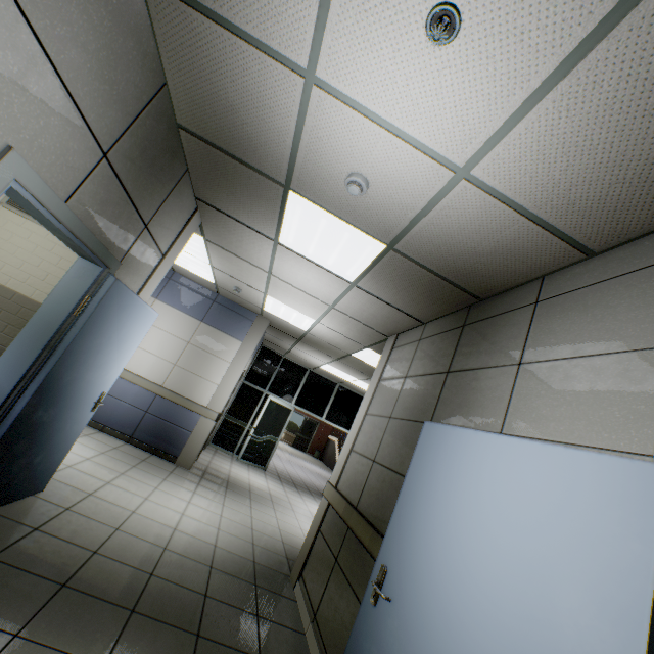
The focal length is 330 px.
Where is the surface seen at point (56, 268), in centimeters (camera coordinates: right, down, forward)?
(-278, -60, 337)

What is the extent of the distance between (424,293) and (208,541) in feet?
12.3

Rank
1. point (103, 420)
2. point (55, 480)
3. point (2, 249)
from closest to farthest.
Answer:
point (2, 249) < point (55, 480) < point (103, 420)

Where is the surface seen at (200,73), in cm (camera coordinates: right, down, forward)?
(-80, -160, 206)

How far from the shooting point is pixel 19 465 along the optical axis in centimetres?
267

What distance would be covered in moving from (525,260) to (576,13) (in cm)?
141

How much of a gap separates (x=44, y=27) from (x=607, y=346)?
301 cm

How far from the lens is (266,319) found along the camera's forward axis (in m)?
7.09

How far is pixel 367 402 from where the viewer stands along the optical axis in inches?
172

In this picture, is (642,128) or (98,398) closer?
(642,128)

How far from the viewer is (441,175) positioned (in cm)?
197

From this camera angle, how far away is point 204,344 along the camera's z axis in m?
6.70

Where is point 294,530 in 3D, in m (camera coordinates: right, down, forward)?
(-0.55, 3.51, 5.62)

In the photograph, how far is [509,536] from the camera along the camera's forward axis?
59.2 inches

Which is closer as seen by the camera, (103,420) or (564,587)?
(564,587)

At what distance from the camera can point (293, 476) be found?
35.8ft

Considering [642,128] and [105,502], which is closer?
[642,128]

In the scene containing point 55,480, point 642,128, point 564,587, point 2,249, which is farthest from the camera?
point 55,480

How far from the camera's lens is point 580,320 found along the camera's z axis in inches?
75.0

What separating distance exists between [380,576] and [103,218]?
3.09 metres

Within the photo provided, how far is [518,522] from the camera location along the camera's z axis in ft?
4.92

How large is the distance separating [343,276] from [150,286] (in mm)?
2138

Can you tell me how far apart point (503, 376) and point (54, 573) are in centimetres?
345
